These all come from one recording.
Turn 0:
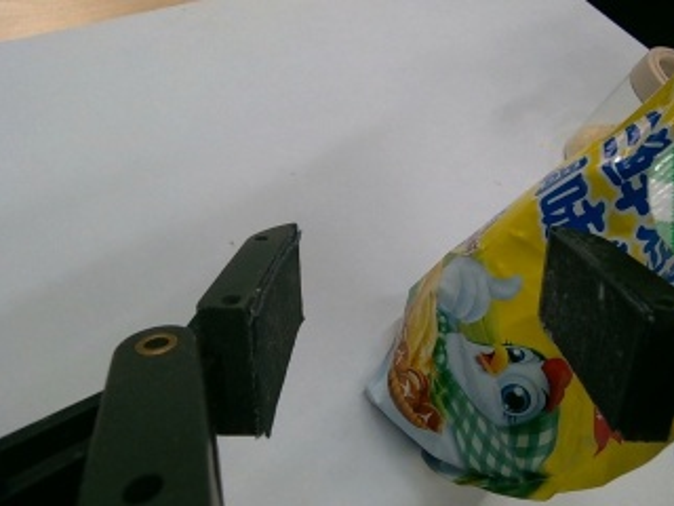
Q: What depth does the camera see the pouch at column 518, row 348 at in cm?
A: About 14.9 cm.
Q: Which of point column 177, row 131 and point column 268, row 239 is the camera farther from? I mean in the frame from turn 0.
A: Point column 177, row 131.
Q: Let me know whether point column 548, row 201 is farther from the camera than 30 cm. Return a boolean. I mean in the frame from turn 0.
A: False
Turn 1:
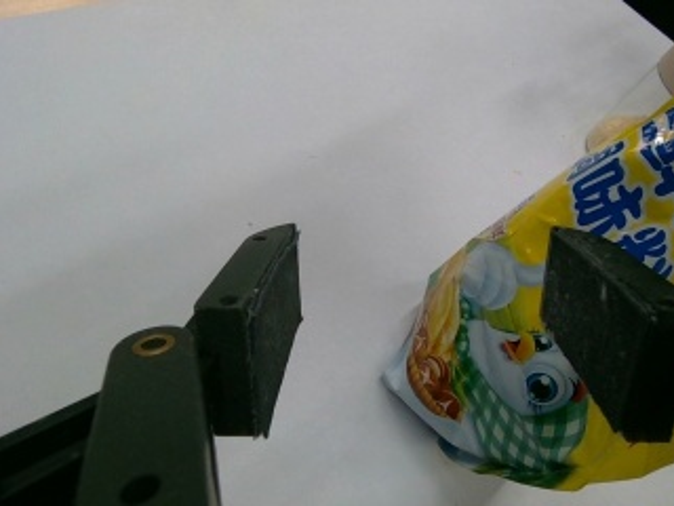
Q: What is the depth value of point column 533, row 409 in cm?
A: About 14.5 cm.
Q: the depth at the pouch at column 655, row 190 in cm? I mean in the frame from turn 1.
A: About 12.8 cm.
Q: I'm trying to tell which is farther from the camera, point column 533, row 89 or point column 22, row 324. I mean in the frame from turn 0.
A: Point column 533, row 89.
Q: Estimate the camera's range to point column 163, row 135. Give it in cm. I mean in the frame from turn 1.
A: About 25.6 cm.
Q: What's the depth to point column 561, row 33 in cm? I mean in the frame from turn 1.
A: About 44.4 cm.
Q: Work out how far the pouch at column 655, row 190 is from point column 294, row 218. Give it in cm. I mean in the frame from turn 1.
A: About 16.9 cm.
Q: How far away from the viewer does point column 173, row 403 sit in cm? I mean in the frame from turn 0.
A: About 6.0 cm.
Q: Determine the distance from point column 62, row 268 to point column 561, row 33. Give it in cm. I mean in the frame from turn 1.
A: About 47.9 cm.
